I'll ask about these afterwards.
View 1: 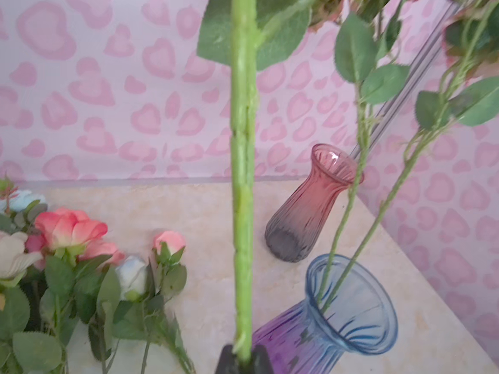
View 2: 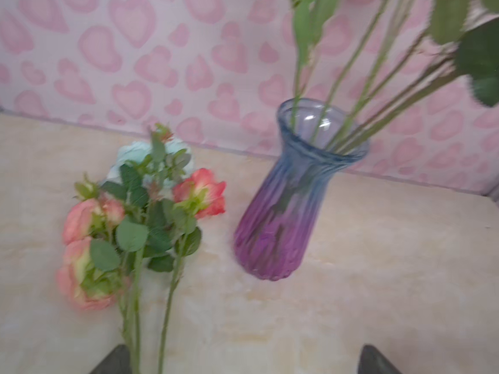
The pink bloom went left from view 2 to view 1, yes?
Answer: yes
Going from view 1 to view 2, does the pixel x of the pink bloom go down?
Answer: no
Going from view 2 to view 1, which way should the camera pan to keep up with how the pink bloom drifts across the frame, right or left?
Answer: left
